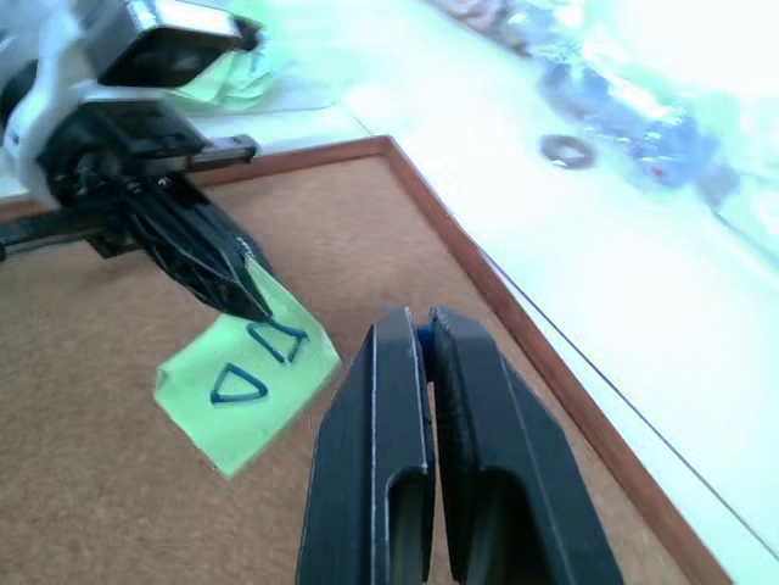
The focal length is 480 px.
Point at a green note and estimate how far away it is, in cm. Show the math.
Pixel: (234, 421)
Opposite edges: (189, 435), (301, 307)
Span in the image = sqrt((301 - 189)^2 + (435 - 307)^2) = 170 px
Physical span: about 6.2 cm
Depth = focal length * physical span / span in the image = 480 * 6.2 / 170 = 17.5 cm
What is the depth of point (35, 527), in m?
0.179
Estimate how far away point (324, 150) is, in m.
0.333
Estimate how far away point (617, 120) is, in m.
0.423
